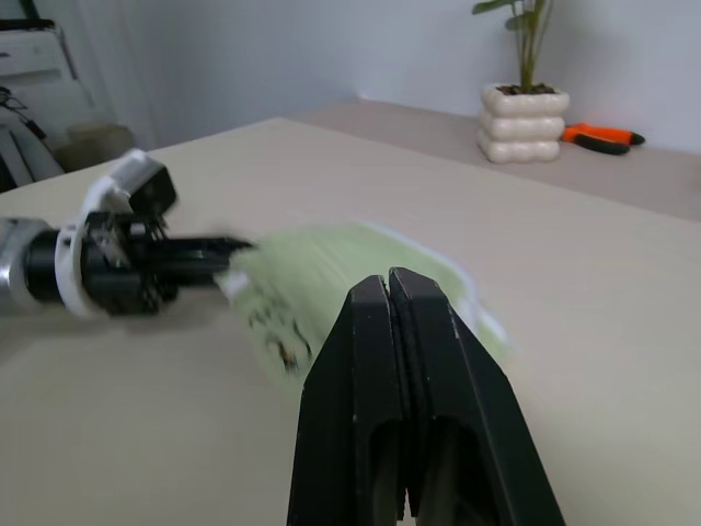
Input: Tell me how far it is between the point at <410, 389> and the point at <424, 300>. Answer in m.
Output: Approximately 0.017 metres.
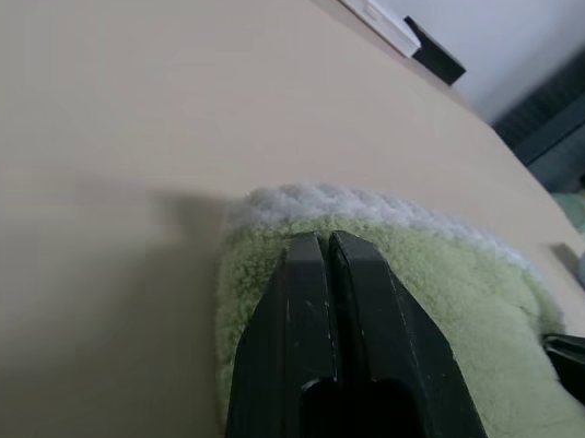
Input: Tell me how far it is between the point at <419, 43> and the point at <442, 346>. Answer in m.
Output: Approximately 0.652 metres.
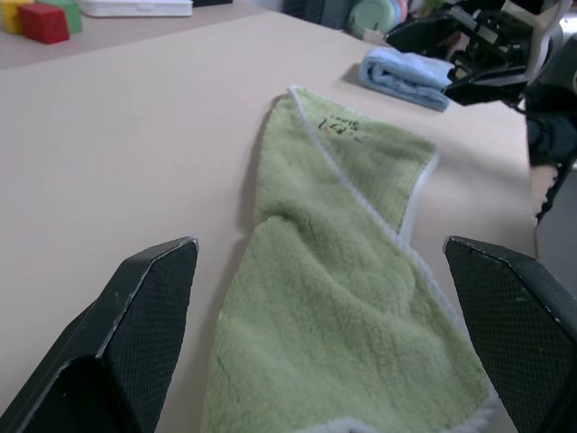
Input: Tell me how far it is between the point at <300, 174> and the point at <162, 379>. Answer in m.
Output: Approximately 0.261 metres.
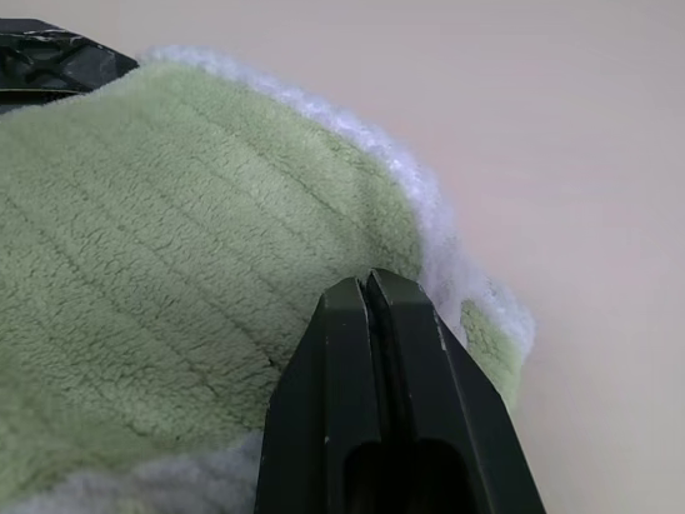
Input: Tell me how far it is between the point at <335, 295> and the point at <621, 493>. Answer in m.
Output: Approximately 0.068 metres.
